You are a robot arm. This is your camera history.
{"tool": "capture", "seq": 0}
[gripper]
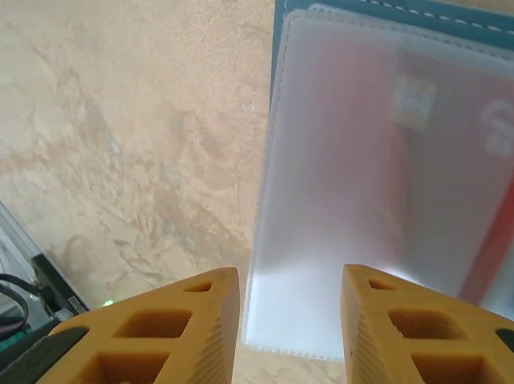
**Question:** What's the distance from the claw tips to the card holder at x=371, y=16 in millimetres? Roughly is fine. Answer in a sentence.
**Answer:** I'd put it at 64 millimetres.

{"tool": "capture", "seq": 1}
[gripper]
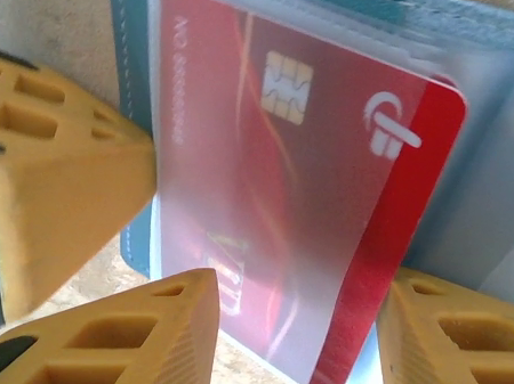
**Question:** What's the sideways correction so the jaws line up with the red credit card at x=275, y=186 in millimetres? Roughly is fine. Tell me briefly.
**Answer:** Approximately 4 millimetres to the left.

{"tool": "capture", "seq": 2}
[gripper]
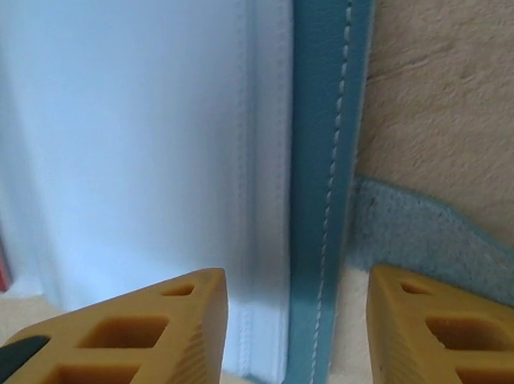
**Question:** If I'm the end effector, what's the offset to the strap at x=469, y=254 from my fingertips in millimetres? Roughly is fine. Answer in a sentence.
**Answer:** The strap at x=469, y=254 is 31 millimetres to the right, 16 millimetres up and 7 millimetres back.

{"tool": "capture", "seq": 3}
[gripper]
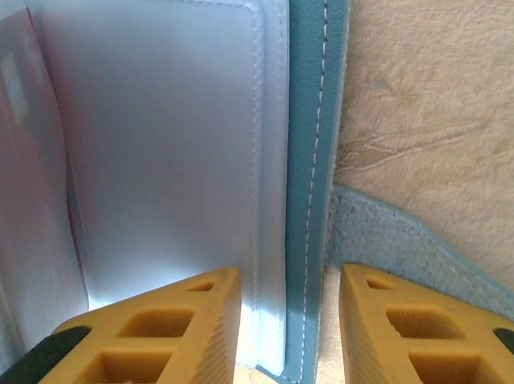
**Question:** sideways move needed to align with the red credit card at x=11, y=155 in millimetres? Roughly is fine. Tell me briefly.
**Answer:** From here, 55 millimetres to the left.

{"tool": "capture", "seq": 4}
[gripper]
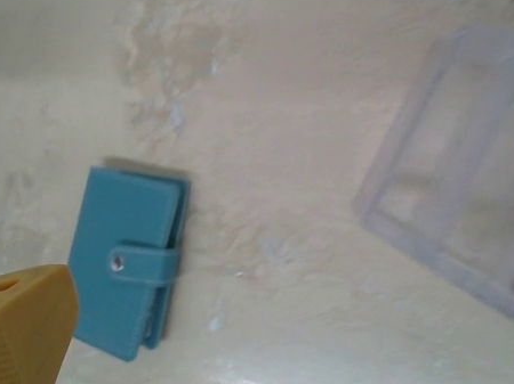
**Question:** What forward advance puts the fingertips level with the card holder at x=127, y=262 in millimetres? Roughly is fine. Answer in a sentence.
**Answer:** The card holder at x=127, y=262 is 134 millimetres ahead.

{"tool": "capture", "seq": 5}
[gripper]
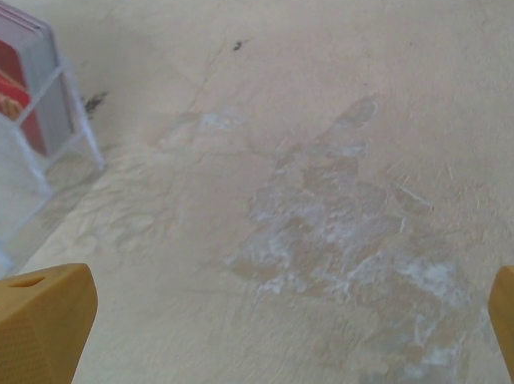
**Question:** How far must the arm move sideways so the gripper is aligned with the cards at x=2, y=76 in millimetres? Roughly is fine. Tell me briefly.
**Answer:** 120 millimetres to the left, roughly.

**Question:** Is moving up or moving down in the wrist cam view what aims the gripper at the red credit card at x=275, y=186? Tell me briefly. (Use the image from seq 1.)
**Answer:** Up in the wrist-cam view.

